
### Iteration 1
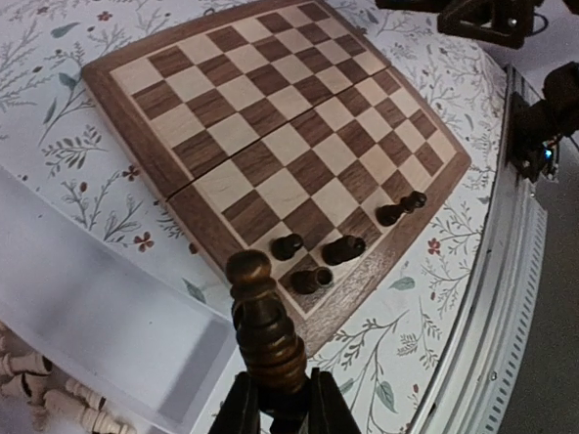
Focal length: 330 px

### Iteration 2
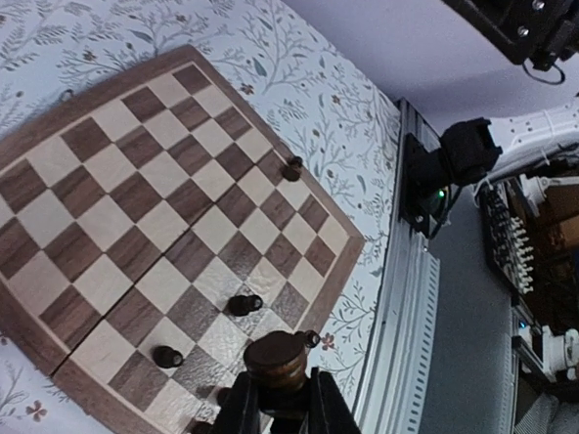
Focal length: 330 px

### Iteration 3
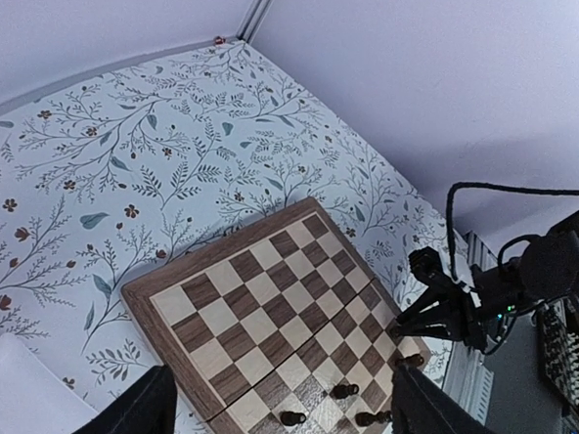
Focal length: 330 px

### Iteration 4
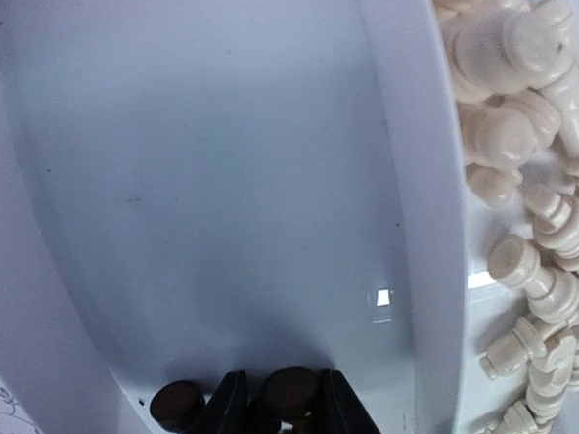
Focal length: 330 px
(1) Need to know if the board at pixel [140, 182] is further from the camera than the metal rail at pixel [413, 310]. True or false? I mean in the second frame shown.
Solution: false
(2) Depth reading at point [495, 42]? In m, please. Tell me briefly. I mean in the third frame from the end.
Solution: 0.160 metres or so.
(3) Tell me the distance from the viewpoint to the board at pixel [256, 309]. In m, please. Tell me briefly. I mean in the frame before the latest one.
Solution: 0.329 metres, roughly.
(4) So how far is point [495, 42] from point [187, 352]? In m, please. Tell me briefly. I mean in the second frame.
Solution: ~0.283 metres
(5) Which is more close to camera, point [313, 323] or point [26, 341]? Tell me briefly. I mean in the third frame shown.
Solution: Looks like point [26, 341].
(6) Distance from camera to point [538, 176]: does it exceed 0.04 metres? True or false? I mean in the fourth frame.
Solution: true
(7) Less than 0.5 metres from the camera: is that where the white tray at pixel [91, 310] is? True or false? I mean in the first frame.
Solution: true
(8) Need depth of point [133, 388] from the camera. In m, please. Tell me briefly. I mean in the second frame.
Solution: Roughly 0.175 metres.
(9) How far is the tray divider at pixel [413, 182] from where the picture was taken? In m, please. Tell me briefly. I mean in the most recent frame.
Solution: Looks like 0.065 metres.
